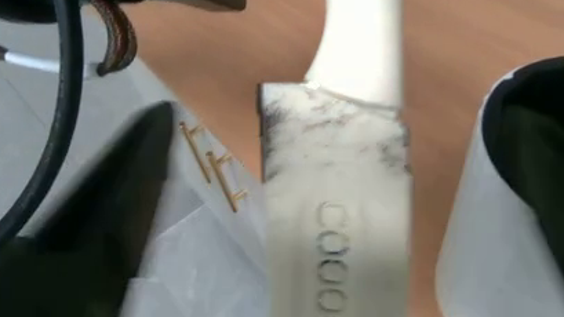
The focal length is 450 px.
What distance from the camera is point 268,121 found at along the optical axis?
0.446ft

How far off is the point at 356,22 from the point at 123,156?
0.241 ft

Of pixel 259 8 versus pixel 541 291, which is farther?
pixel 259 8

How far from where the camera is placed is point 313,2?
0.728 m

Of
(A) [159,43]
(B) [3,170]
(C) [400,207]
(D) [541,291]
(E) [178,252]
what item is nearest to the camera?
(C) [400,207]

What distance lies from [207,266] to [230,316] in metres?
0.173

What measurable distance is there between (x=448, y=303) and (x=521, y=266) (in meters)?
0.130

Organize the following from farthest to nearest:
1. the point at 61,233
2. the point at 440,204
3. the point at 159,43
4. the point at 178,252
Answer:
the point at 178,252 → the point at 159,43 → the point at 440,204 → the point at 61,233

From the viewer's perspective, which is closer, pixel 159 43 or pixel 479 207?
pixel 479 207

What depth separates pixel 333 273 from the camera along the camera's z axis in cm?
13.4

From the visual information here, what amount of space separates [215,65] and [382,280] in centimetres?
56.7

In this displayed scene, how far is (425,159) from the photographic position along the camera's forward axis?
19.30 inches

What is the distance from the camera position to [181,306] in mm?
1320

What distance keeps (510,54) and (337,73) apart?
0.546 metres

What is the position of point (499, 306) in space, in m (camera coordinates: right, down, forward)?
(0.141, 0.095, 0.290)

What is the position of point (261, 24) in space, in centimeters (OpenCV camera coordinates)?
(-3.3, -21.5, 70.9)

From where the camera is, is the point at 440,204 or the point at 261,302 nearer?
the point at 440,204

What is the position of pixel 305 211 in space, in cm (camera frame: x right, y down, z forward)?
(0.7, 1.5, 13.3)

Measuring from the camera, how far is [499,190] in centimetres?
23.0

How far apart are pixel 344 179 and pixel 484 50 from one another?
0.548m

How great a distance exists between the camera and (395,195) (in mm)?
129

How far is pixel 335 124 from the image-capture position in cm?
13.1

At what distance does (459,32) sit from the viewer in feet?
2.040
